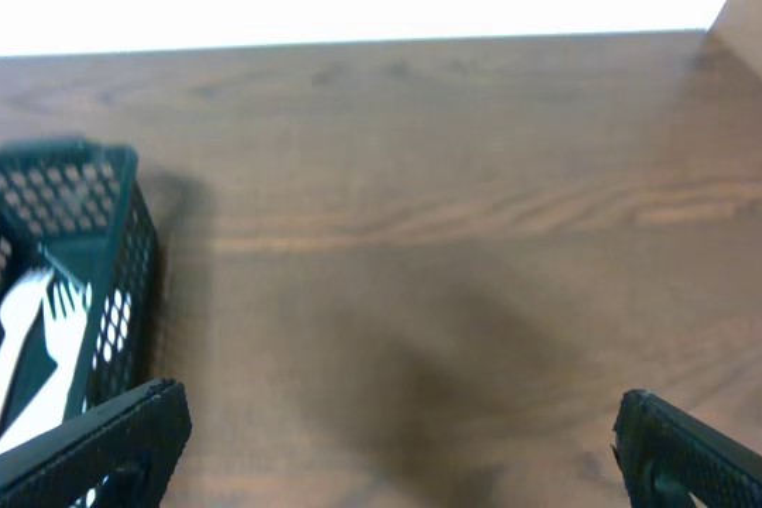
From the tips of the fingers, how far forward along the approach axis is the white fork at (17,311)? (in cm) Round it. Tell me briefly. Looks like 20 centimeters.
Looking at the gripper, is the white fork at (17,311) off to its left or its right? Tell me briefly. The white fork at (17,311)? left.
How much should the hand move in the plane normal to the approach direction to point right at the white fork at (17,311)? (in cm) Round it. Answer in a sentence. Go 27 centimeters left and 10 centimeters down.
